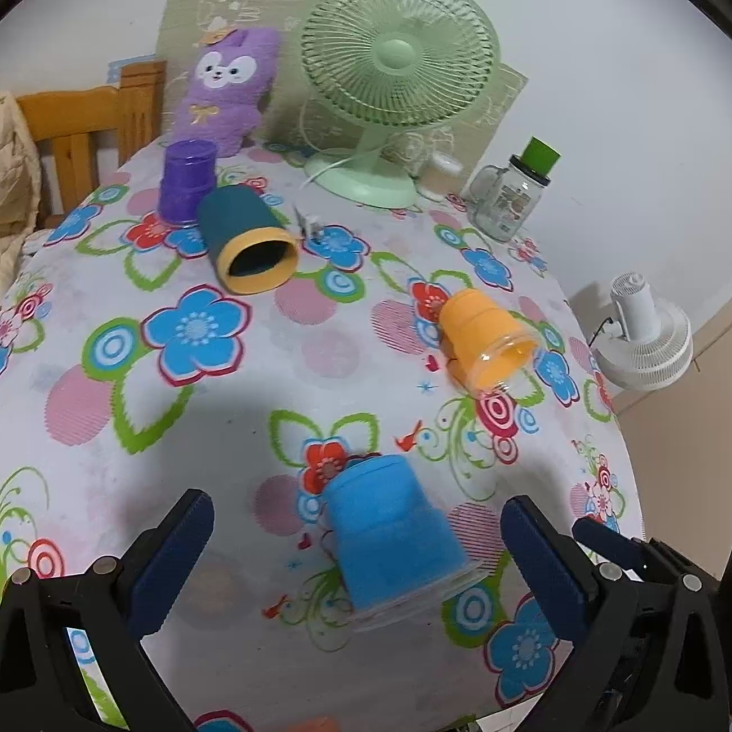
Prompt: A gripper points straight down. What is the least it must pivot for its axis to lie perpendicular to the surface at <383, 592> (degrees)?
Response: approx. 50 degrees

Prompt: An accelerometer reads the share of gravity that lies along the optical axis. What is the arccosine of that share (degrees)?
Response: approx. 41 degrees

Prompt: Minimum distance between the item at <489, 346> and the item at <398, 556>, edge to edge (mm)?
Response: approx. 116 mm

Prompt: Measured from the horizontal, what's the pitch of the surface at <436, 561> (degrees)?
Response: approx. 31 degrees

